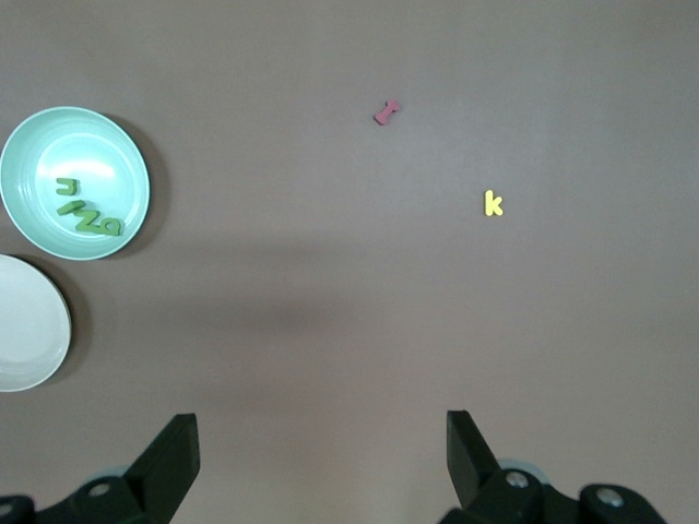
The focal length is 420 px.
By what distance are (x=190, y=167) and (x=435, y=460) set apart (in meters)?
0.549

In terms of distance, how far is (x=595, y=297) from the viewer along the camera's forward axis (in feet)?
1.920

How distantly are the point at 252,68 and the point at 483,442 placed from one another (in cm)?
54.9

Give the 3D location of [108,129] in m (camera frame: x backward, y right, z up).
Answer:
(-0.549, -0.319, 0.176)

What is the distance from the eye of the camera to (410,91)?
547 millimetres

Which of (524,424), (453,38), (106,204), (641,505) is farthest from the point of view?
(524,424)

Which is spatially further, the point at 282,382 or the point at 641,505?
the point at 282,382

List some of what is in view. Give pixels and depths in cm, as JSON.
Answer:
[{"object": "green letters", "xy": [84, 214], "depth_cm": 57.1}]

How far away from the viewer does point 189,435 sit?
14.1cm

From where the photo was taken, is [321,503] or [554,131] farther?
[321,503]

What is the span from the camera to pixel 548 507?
0.098 m

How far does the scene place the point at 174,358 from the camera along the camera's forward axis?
613mm

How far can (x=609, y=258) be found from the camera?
1.890ft

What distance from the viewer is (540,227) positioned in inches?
22.50

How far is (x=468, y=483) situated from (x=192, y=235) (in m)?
0.536

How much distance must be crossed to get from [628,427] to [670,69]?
0.496 m

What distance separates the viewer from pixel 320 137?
1.833 feet

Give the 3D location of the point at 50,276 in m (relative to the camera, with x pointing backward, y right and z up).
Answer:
(-0.597, -0.429, -0.019)
